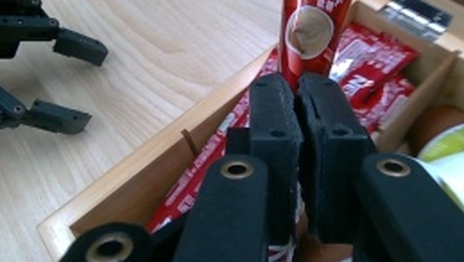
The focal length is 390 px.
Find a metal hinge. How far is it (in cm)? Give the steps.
Position in the image: (414, 15)
Edges: (387, 3), (446, 31)
Size in the image = sqrt((446 - 387)^2 + (31 - 3)^2) = 65 px
True size: about 3.8 cm
Distance from the camera = focal length * true size / size in the image = 390 * 3.8 / 65 = 22.8 cm
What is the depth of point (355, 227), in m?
0.075
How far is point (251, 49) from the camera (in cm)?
33.0
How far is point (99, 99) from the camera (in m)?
0.314
